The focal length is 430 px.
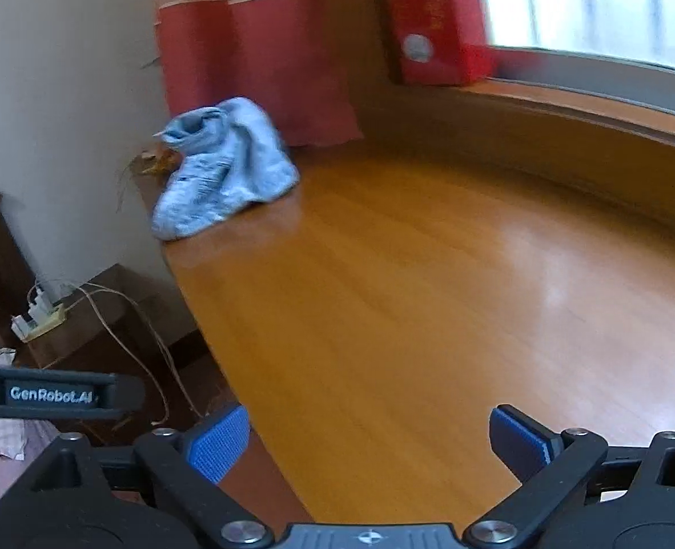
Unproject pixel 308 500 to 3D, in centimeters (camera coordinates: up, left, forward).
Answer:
(-12.7, 1.9, 21.8)

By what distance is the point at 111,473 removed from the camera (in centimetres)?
7.5

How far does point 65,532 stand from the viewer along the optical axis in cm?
4.8

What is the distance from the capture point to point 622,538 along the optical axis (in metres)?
0.043

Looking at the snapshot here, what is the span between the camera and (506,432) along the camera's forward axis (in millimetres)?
103

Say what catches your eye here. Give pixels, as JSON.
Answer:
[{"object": "garment", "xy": [223, 170]}]

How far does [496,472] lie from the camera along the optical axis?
19.6cm

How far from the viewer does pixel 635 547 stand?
40 mm

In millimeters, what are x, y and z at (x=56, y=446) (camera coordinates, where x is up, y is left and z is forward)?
(-36, 65, 75)

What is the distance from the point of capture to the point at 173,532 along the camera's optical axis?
2.06 inches

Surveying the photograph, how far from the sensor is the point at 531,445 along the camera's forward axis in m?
0.090
